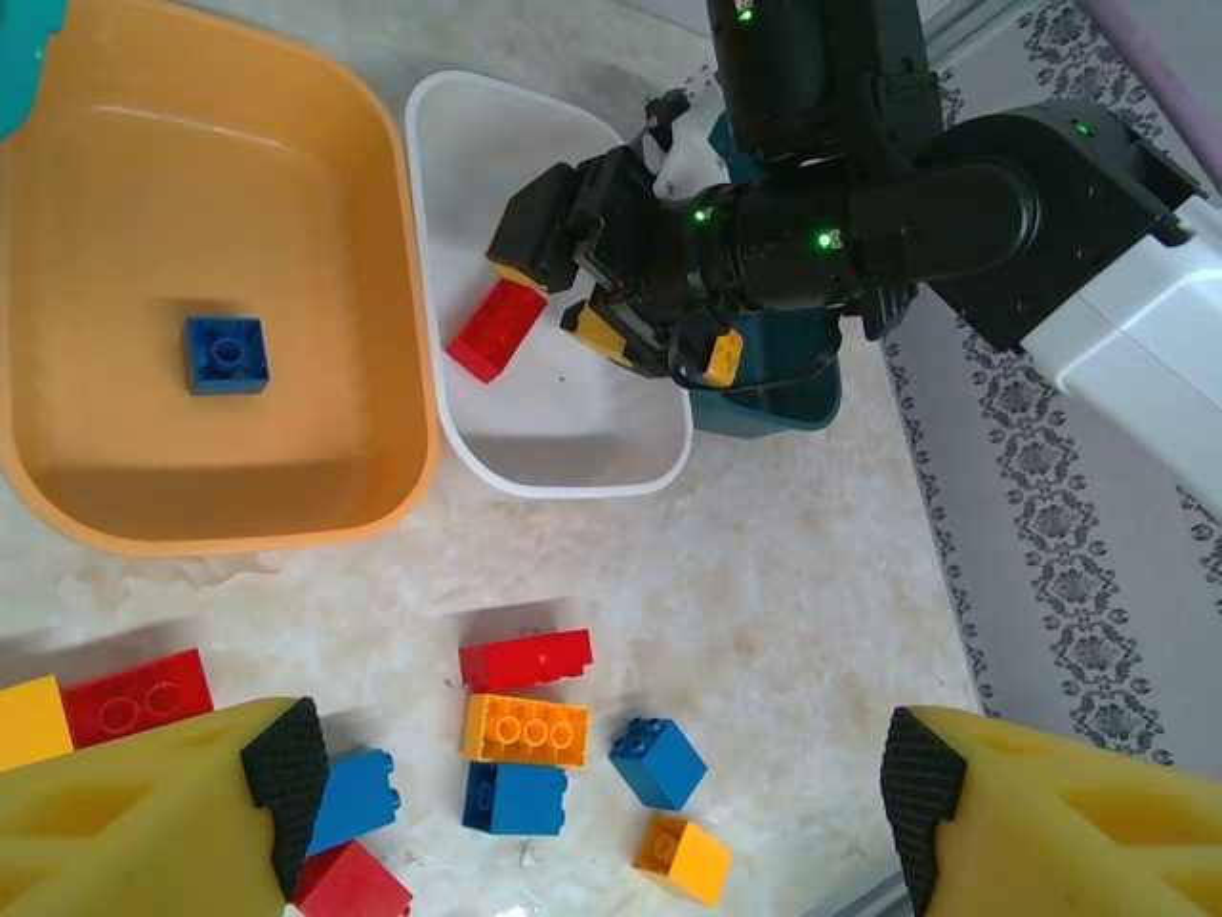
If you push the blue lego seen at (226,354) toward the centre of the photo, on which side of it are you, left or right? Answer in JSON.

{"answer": "left"}

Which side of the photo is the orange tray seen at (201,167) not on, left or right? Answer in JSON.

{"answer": "right"}

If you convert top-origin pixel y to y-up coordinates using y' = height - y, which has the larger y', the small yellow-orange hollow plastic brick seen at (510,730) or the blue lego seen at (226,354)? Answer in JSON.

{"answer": "the blue lego"}

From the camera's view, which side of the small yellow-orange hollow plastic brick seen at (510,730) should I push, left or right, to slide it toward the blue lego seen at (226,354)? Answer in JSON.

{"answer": "right"}

